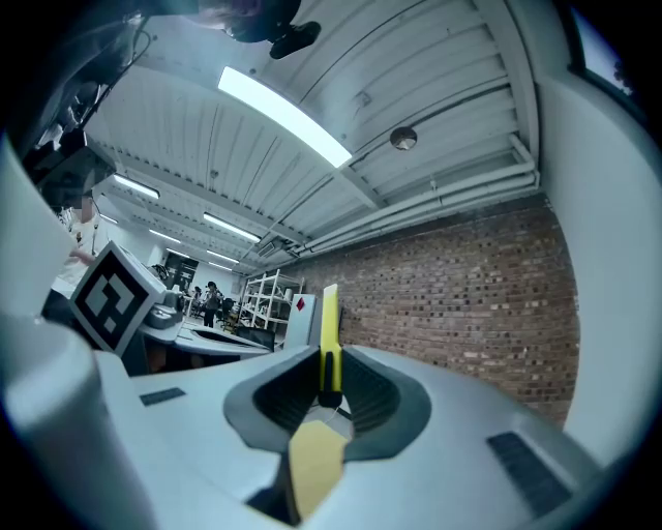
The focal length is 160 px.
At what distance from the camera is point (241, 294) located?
481.0 cm

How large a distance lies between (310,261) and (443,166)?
279.4 centimetres

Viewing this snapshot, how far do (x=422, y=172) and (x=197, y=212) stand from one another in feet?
14.056

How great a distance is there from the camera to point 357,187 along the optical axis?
1615 millimetres

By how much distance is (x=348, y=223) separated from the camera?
2487mm

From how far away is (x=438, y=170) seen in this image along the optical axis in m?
1.327

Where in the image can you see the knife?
[329,332]

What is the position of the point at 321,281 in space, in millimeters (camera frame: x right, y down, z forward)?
(-230, 245, 2839)

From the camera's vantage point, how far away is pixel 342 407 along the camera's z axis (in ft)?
5.248

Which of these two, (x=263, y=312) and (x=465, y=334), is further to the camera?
(x=263, y=312)

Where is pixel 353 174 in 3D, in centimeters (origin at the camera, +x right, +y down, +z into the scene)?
(21.7, -104.1, 158.9)

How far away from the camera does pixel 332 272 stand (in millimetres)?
2666

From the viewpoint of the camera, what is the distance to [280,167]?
1645 mm

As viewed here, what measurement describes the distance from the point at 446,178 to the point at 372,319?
6.062 ft

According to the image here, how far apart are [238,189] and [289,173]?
0.986m

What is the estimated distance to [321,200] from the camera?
2.163m

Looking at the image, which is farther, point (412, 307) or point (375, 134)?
point (412, 307)
